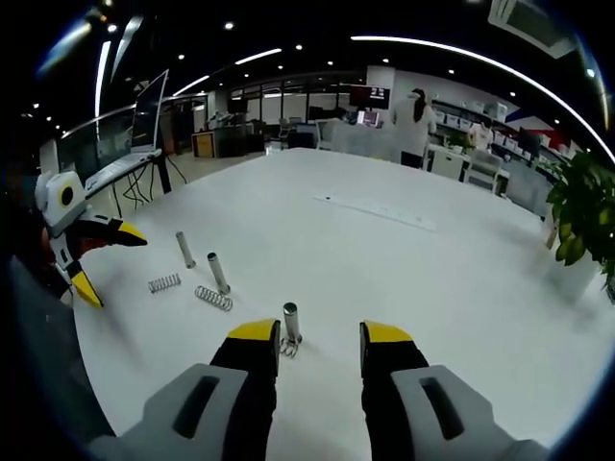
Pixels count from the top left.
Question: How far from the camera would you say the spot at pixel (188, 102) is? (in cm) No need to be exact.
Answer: approximately 430 cm

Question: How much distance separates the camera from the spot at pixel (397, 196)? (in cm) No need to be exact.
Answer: approximately 53 cm

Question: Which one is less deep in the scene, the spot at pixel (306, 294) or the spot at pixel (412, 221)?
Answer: the spot at pixel (306, 294)

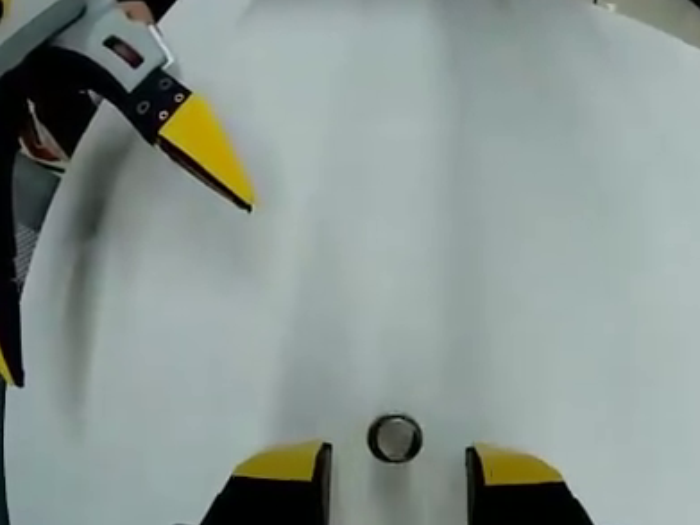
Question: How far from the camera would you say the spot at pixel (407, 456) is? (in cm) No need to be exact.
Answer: approximately 14 cm

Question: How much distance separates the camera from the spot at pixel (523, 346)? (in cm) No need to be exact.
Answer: approximately 16 cm

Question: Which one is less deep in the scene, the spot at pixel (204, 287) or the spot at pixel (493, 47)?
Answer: the spot at pixel (204, 287)

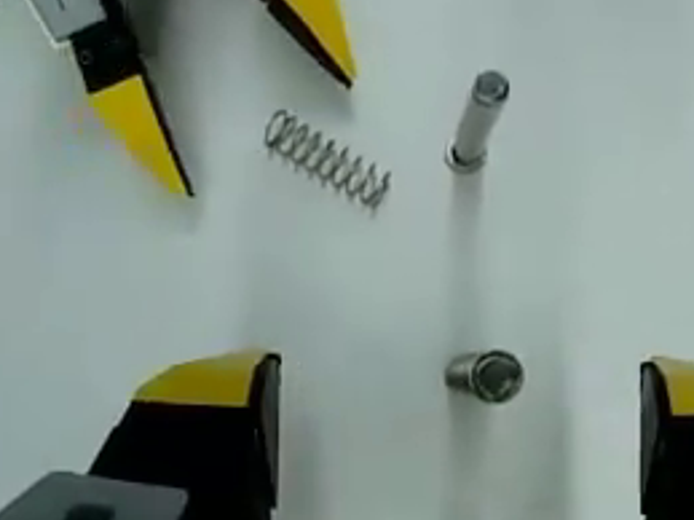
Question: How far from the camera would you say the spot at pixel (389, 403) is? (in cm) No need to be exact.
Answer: approximately 20 cm

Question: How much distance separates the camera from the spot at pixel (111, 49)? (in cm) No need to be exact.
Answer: approximately 17 cm

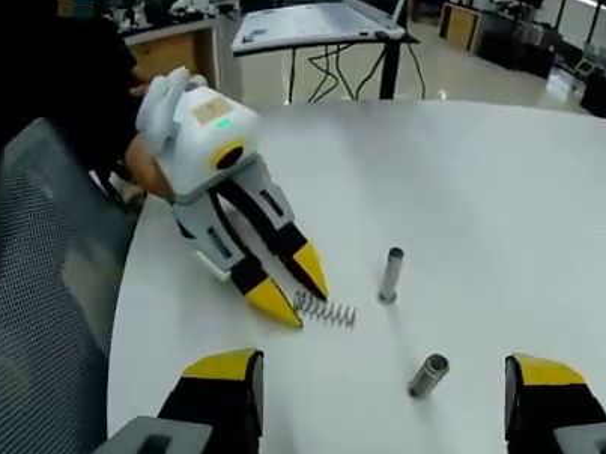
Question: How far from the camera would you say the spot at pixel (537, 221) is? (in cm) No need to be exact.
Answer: approximately 31 cm

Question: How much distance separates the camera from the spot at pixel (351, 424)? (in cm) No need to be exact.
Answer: approximately 19 cm

